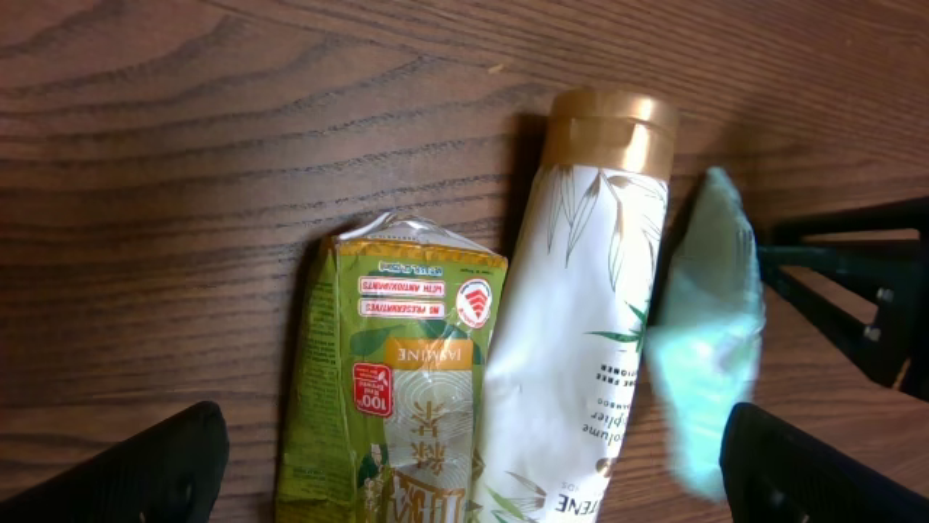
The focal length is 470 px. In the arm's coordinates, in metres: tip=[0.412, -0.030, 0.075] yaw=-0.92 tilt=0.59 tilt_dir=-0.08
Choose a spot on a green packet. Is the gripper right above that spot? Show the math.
Green packet: pixel (404, 278)
Going straight down, the gripper lands at: (405, 381)
Offset right in the picture ~ -0.001 m
Offset up in the picture ~ 0.028 m
Picture right, in the arm's axes = (cos(yaw), sin(yaw)) = (cos(-0.92), sin(-0.92)) = (0.606, -0.796)
Picture up, in the arm's axes = (-sin(yaw), cos(yaw)) = (0.796, 0.606)
Move = offset right * picture right + offset up * picture up = -0.001 * (0.606, -0.796) + 0.028 * (0.796, 0.606) = (0.022, 0.018) m
Target = tip + move = (0.412, -0.030) + (0.022, 0.018) = (0.434, -0.012) m
Length of the move = sqrt(0.022**2 + 0.018**2) = 0.028 m
Lined up (within 0.02 m)? 0.028 >= 0.02, so no
